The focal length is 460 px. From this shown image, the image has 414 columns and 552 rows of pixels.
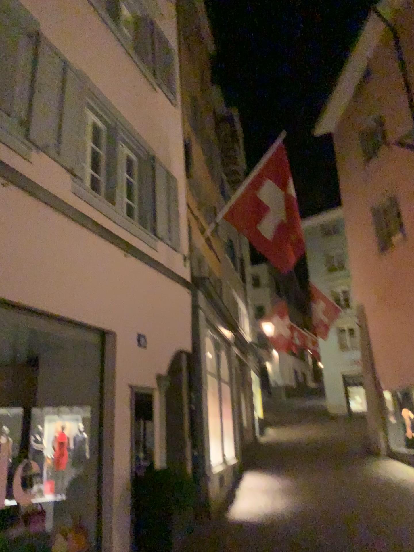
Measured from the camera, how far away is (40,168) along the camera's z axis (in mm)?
4180

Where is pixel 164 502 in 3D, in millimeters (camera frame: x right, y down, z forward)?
(-418, 2298, 4539)

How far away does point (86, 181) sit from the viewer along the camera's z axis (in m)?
4.84

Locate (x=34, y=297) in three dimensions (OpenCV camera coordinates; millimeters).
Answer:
(-1447, 231, 3869)

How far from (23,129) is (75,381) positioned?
2462 mm

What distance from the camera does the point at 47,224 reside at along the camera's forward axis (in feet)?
13.6

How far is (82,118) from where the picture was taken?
4.89 m

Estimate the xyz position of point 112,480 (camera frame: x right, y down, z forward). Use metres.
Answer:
(-0.92, 2.05, 4.47)

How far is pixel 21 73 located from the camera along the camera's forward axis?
416 cm

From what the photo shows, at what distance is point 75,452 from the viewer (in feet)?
14.8

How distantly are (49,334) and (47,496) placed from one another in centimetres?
139

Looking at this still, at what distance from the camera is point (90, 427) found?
185 inches

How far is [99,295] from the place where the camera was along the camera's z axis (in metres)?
4.75

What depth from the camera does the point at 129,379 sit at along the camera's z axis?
4.93 m
